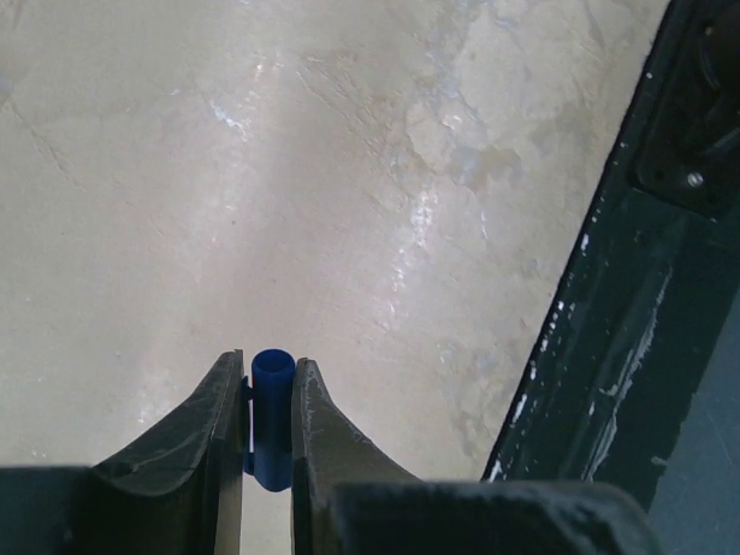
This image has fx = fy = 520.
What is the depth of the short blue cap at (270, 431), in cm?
13.3
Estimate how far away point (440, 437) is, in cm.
32.5
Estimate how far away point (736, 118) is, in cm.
30.9
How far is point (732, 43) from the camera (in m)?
0.29
